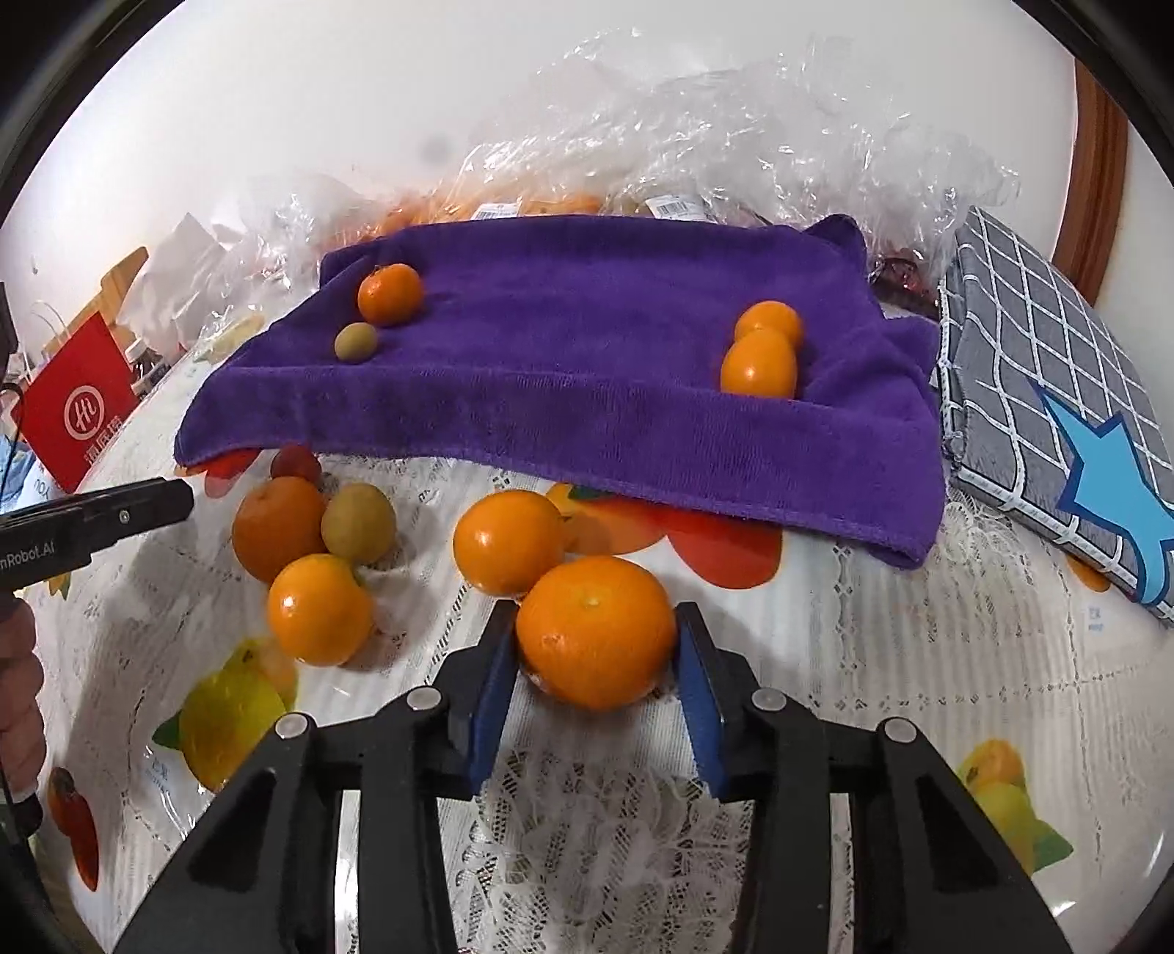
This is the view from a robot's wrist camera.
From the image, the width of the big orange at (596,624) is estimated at 38 millimeters.
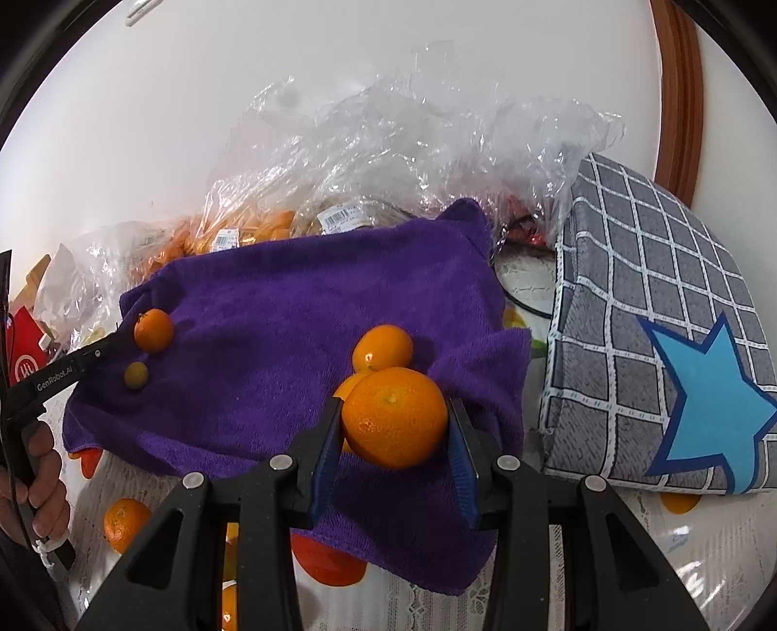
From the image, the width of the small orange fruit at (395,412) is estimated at 37 millimeters.
